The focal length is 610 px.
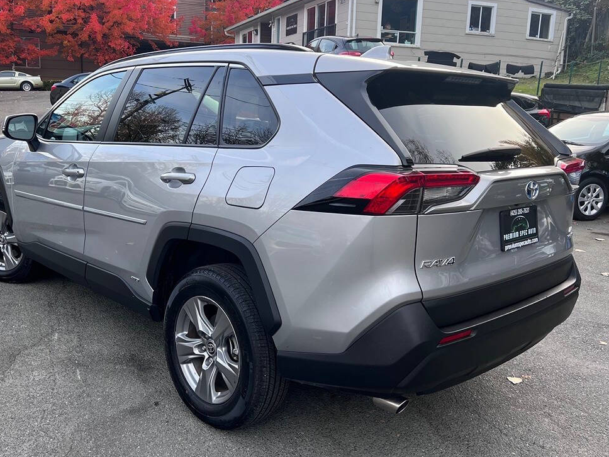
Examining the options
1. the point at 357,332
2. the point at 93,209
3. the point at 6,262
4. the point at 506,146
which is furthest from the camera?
the point at 6,262

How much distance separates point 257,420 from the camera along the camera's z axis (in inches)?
115

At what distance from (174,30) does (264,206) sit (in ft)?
123

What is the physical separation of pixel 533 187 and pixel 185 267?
1.86 metres

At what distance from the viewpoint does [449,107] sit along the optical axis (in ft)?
9.56

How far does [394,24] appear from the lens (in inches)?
983

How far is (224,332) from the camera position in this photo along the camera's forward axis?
9.91ft

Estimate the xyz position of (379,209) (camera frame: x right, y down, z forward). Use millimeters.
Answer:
(295, -76, 2419)

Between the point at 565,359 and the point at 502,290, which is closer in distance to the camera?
the point at 502,290

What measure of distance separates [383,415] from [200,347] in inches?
42.2

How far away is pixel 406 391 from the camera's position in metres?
2.56

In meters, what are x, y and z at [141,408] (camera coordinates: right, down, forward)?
(-0.89, 0.98, 3.27)

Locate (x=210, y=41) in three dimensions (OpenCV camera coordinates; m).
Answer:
(-6.45, -12.79, 41.30)

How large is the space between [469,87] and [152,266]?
191cm

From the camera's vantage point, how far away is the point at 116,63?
4.15 m

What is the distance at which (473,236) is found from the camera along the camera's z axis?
103 inches

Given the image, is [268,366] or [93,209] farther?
[93,209]

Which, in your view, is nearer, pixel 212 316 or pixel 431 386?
pixel 431 386

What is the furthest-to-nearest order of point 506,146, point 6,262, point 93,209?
1. point 6,262
2. point 93,209
3. point 506,146

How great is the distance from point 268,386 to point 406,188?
1.12 metres

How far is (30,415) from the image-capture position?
3131mm

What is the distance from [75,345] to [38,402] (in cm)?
76

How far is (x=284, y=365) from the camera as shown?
2.69 metres
